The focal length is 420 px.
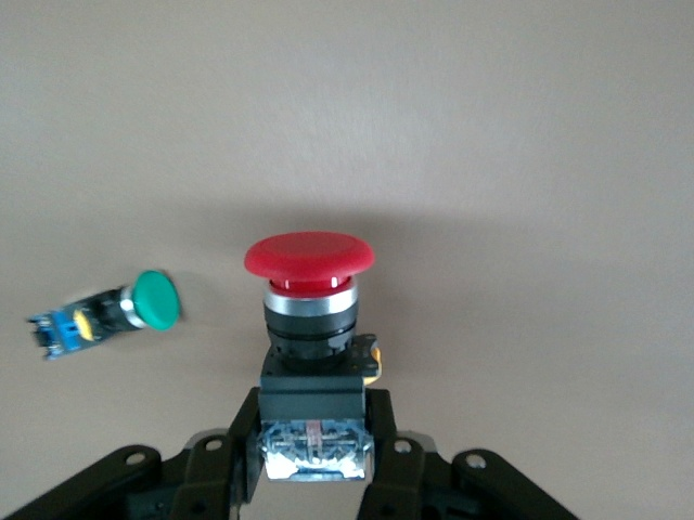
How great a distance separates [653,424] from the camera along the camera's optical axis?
0.947ft

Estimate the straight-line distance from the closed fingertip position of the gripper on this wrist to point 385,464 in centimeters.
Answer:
5.8

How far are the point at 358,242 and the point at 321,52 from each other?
0.519ft

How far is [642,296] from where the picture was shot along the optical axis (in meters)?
0.272

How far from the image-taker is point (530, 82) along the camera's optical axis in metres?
0.249

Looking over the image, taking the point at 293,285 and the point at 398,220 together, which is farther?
the point at 398,220

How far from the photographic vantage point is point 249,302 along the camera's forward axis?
27.8 centimetres

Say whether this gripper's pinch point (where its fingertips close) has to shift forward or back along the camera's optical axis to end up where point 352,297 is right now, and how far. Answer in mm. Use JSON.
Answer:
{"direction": "back", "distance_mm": 33}

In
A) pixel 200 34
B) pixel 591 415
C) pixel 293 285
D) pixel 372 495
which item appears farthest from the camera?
pixel 591 415

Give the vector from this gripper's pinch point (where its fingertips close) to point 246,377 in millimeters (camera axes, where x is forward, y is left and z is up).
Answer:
(124, 60, -20)

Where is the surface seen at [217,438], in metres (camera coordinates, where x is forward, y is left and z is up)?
(0.121, 0.038, -0.051)

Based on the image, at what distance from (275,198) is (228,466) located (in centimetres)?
18.2

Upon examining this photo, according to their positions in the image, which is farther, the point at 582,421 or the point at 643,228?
the point at 582,421

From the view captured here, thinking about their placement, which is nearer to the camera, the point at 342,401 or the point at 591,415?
the point at 342,401

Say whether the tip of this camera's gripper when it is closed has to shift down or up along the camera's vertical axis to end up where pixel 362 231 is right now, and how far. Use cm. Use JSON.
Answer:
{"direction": "up", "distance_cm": 7.9}

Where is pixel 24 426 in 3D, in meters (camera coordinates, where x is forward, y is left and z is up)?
(0.299, 0.234, -0.118)

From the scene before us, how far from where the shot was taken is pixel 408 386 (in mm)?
287

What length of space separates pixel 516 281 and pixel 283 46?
0.674 feet

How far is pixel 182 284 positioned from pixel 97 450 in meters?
0.144

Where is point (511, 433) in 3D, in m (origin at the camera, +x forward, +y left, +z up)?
(0.292, -0.113, -0.121)

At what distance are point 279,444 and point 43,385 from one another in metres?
0.252

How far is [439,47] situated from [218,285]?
202 millimetres

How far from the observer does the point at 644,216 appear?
262mm

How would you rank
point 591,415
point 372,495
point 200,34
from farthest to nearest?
point 591,415
point 200,34
point 372,495

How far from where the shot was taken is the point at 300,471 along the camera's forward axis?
135mm

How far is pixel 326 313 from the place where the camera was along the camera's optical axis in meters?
0.125

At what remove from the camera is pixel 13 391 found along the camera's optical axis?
11.57 inches
